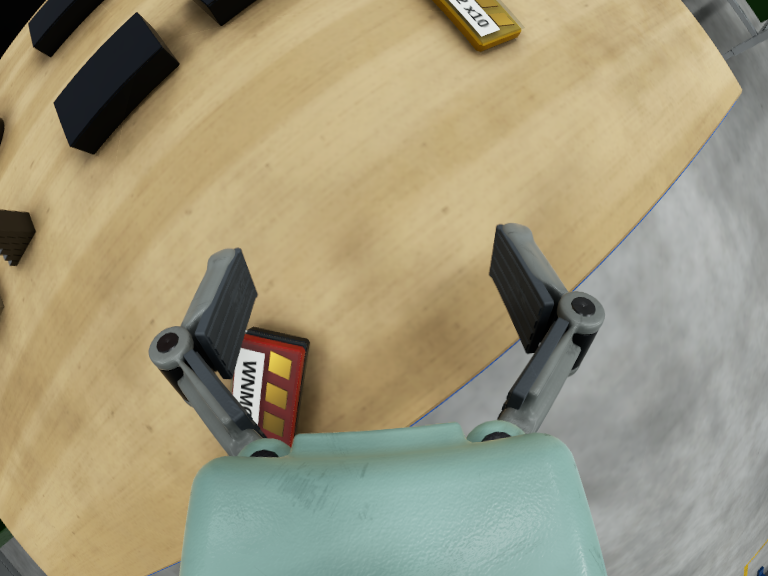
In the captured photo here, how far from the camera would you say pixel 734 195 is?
1.197m

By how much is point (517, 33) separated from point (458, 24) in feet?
0.140

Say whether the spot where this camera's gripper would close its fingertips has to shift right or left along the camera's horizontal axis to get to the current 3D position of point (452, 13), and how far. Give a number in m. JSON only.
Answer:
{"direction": "right", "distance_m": 0.053}

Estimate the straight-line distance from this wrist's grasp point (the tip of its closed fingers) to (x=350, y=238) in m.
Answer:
0.080

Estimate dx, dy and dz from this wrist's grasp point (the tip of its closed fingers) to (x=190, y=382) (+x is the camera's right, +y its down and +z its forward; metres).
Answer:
(-0.049, 0.038, -0.049)

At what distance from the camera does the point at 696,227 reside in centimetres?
120.7

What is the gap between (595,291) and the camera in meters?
1.219

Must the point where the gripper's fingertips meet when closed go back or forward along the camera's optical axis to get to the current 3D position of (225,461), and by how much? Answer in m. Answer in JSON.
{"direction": "back", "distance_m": 0.082}

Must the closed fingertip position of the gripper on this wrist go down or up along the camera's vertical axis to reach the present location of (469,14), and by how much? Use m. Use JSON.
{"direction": "up", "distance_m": 0.174}

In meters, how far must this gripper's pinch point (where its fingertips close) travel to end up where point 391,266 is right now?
0.079

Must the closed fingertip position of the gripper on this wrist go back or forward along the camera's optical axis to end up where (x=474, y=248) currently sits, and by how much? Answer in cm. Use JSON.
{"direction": "forward", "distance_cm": 7.8}

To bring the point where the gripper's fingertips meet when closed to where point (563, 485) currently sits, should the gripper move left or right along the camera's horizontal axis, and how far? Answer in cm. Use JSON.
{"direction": "right", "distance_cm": 3.4}

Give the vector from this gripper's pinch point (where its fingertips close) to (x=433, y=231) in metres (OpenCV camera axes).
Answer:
(0.036, -0.023, 0.077)

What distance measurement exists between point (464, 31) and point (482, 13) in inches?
0.77

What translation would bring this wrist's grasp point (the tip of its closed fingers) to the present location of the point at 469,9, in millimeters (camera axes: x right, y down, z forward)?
(64, -179, 50)

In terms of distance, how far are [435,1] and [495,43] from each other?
0.054 meters

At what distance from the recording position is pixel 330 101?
0.205 metres

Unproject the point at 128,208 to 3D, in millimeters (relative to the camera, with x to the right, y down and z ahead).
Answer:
(-186, -58, 207)

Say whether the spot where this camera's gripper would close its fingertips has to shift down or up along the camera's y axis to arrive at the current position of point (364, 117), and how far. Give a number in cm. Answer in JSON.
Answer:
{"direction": "up", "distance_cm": 9.6}

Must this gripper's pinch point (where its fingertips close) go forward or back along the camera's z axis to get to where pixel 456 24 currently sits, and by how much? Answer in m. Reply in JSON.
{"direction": "forward", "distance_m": 0.061}
